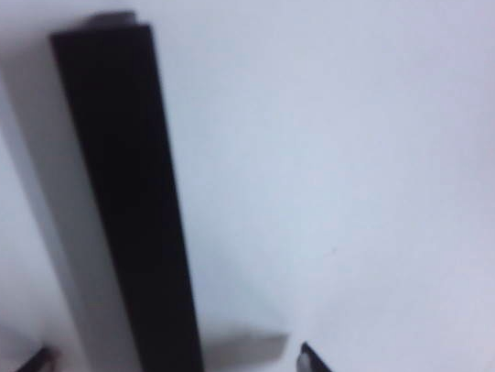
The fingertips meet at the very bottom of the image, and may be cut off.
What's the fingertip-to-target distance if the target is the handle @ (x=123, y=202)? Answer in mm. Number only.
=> 39
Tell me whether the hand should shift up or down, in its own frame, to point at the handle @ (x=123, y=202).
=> up
